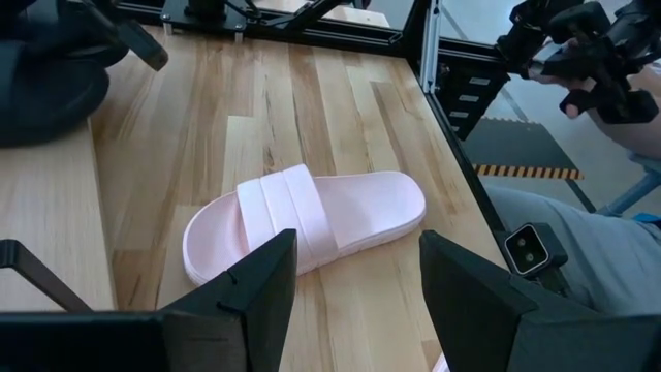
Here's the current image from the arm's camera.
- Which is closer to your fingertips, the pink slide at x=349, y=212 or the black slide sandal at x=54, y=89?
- I'd say the pink slide.
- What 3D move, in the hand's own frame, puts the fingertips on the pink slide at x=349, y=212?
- Go 0.6 cm to the right, 8.5 cm down and 21.9 cm forward.
